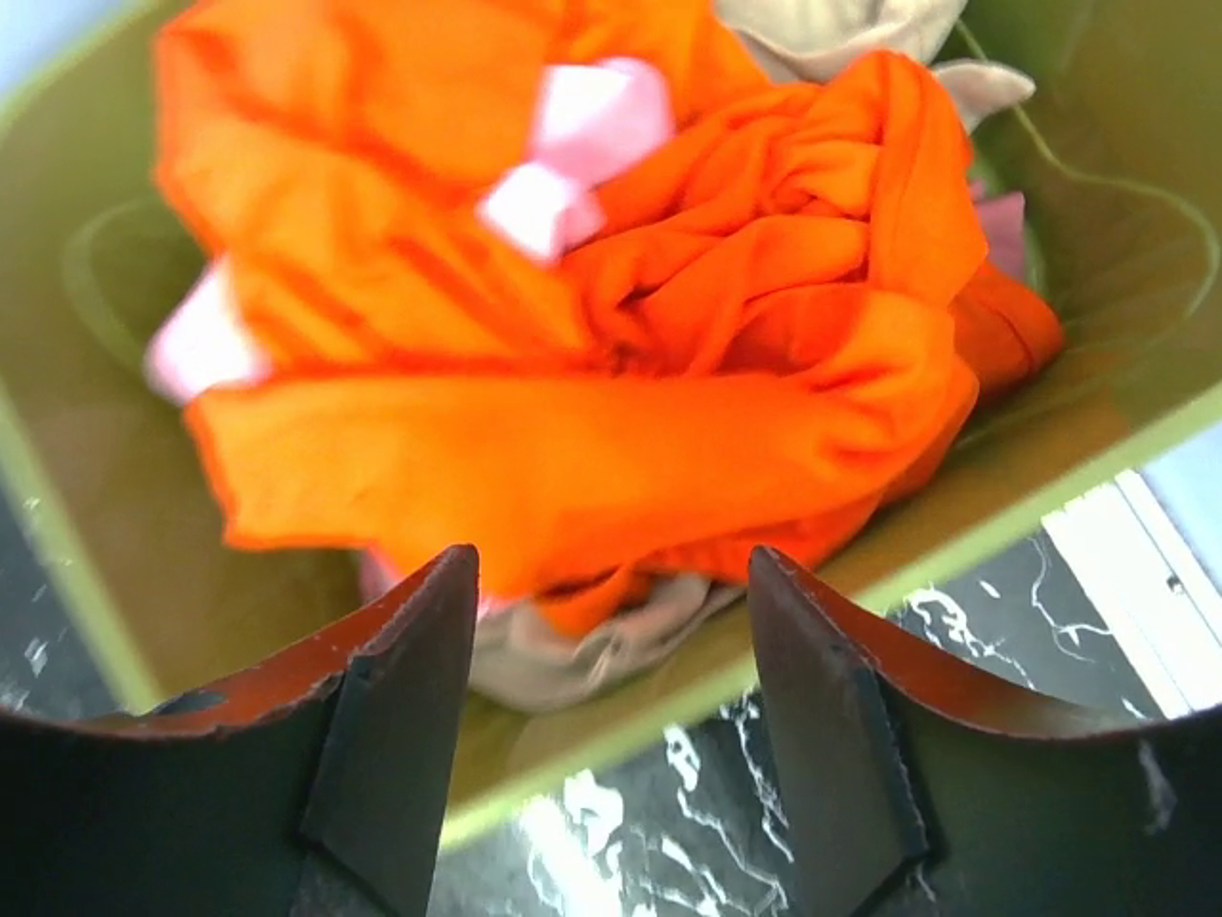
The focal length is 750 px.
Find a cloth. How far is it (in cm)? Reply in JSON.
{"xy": [745, 371], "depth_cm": 24.3}
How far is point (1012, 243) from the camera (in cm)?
31.9
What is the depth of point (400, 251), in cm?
22.5
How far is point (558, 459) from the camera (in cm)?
22.4
